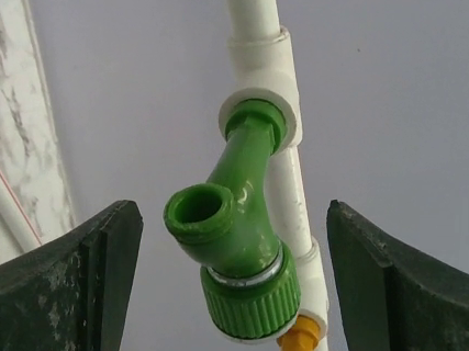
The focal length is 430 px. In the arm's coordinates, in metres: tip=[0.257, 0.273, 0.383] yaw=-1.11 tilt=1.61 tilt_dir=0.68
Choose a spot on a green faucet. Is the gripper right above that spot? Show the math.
Green faucet: at (218, 221)
Spot straight below the gripper: (230, 204)
Gap right in the picture ~ -0.020 m
Gap up in the picture ~ -0.026 m
Picture right, in the arm's axes = (cos(yaw), sin(yaw)) = (cos(-1.11), sin(-1.11)) = (0.445, -0.896)
Picture up, in the arm's axes = (-sin(yaw), cos(yaw)) = (0.896, 0.445)
Move = gap right * picture right + gap up * picture up = -0.020 * (0.445, -0.896) + (-0.026) * (0.896, 0.445) = (-0.032, 0.006) m
New position = tip + move = (0.257, 0.273) + (-0.032, 0.006) = (0.225, 0.279) m
Length of the move = sqrt((-0.032)**2 + 0.006**2) = 0.033 m
Lined up (within 0.02 m)? 0.033 >= 0.02, so no
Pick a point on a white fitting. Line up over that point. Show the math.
White fitting: at (261, 63)
Spot straight below the gripper: (230, 204)
Gap right in the picture ~ -0.010 m (measured parallel to the ground, though from here the point appears right of the landing spot)
Gap up in the picture ~ 0.086 m
Picture right, in the arm's axes = (cos(yaw), sin(yaw)) = (cos(-1.11), sin(-1.11)) = (0.445, -0.896)
Picture up, in the arm's axes = (-sin(yaw), cos(yaw)) = (0.896, 0.445)
Move = gap right * picture right + gap up * picture up = -0.010 * (0.445, -0.896) + 0.086 * (0.896, 0.445) = (0.073, 0.047) m
New position = tip + move = (0.257, 0.273) + (0.073, 0.047) = (0.330, 0.320) m
Length of the move = sqrt(0.073**2 + 0.047**2) = 0.087 m
Already lined up (within 0.02 m)? 0.087 >= 0.02, so no
